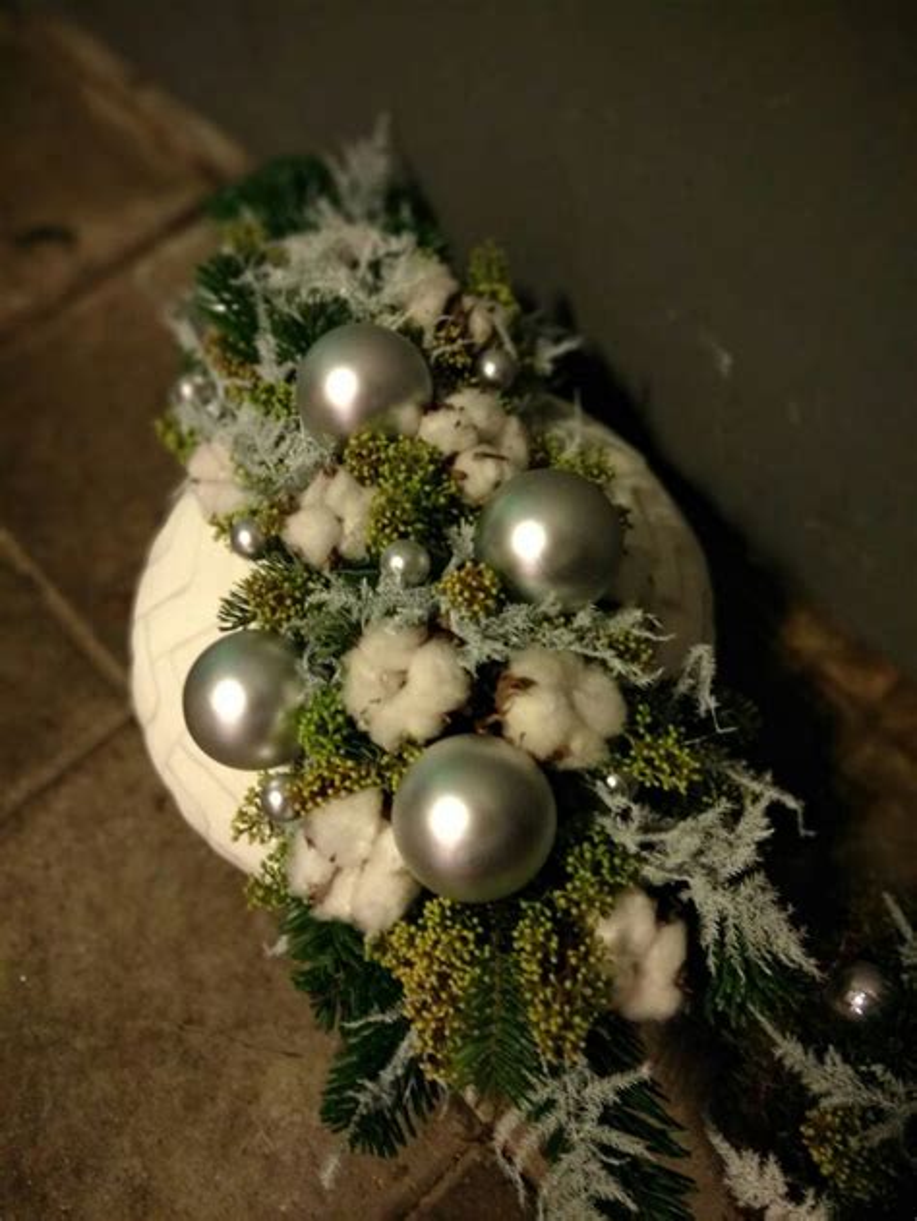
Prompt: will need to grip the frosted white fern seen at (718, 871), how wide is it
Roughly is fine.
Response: 60 mm

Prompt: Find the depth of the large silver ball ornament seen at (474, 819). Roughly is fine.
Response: 688 mm

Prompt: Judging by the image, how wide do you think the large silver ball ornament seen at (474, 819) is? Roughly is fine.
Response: 66 mm

